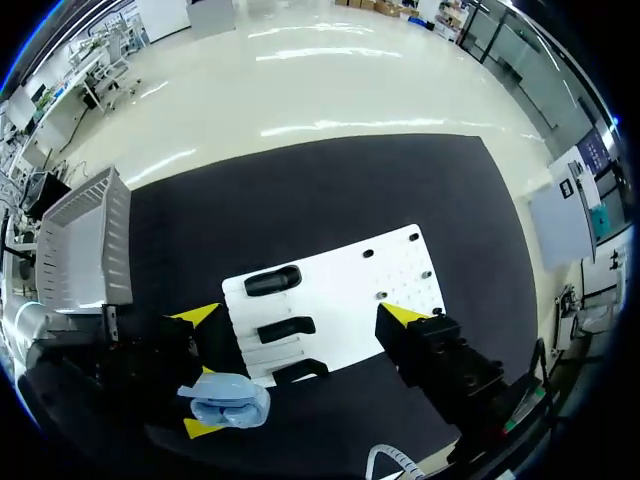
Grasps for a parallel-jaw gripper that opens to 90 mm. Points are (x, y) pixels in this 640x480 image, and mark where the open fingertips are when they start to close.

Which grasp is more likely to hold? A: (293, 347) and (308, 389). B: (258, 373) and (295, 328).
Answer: A

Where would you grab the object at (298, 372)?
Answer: [[294, 355], [305, 383]]

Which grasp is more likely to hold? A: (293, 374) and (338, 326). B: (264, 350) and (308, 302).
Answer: B

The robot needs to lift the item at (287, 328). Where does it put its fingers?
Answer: [[281, 310], [291, 342]]

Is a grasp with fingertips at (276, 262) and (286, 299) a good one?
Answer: Yes

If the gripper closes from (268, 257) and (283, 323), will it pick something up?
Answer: No

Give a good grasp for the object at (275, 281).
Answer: [[269, 264], [279, 300]]

